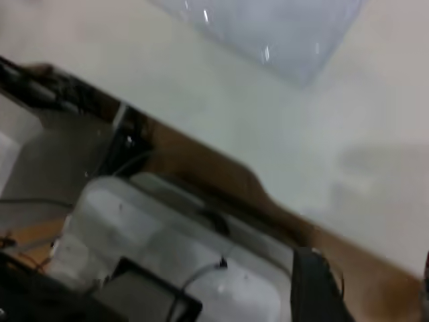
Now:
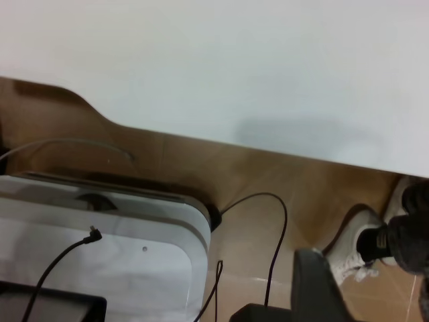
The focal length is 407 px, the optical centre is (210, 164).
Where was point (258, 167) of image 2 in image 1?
hidden
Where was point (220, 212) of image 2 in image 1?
hidden
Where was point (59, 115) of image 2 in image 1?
hidden
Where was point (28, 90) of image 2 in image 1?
hidden
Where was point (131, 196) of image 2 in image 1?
[243, 224]
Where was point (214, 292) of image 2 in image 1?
out of view
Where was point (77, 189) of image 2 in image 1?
[203, 205]
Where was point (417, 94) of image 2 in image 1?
out of view
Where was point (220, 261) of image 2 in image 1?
hidden
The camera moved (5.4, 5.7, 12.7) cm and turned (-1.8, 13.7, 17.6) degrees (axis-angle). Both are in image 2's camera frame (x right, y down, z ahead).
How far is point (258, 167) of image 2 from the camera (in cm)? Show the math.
In image 1: hidden, so can't triangulate
Depth ≈ 123.6 cm
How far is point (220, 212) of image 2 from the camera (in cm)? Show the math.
In image 1: hidden, so can't triangulate
Depth ≈ 126.1 cm
